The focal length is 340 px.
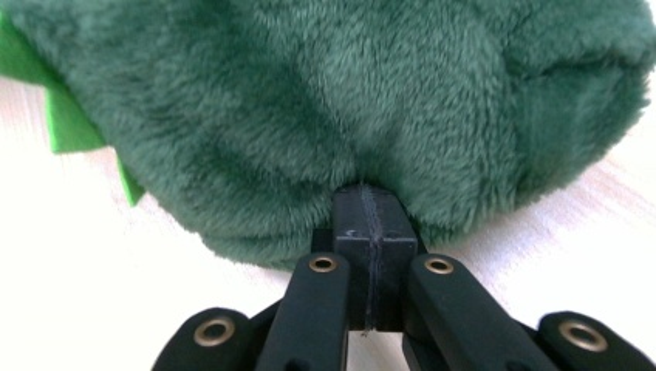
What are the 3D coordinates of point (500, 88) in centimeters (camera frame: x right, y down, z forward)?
(4.1, -2.3, 7.9)

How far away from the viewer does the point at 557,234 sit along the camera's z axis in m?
0.11

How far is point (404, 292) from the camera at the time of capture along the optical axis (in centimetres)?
7.3

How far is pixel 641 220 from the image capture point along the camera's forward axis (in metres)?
0.10

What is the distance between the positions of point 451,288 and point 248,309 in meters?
0.07

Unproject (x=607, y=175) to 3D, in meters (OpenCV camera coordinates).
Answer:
(0.094, -0.003, 0.112)

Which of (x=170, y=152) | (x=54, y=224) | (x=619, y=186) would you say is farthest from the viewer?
(x=54, y=224)

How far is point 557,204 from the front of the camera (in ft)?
0.36

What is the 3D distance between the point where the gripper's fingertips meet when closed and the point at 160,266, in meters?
0.07

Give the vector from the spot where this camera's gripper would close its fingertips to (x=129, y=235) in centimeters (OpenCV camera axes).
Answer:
(-8.6, 1.3, 1.8)

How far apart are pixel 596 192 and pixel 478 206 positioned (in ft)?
0.21

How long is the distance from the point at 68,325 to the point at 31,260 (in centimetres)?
3.5

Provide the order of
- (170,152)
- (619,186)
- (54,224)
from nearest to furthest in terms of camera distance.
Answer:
(170,152) → (619,186) → (54,224)

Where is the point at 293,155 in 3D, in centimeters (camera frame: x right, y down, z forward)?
(-0.9, -0.8, 9.1)

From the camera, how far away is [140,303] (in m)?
0.12

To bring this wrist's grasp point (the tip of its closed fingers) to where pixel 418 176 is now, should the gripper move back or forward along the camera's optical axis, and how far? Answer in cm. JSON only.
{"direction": "back", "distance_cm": 3.5}

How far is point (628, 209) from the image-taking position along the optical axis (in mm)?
107

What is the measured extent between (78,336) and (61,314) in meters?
0.01

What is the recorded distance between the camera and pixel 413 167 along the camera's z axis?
0.08m

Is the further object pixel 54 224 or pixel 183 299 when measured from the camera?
pixel 54 224

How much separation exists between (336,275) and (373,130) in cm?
3.4

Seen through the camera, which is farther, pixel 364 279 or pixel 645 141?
pixel 645 141

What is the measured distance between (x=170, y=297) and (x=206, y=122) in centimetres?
7.8

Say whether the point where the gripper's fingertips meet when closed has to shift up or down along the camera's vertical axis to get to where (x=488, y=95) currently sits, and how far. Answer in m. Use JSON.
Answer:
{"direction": "up", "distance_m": 0.028}

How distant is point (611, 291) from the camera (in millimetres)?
98

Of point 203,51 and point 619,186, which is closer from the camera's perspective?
point 203,51

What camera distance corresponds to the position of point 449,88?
0.08 m
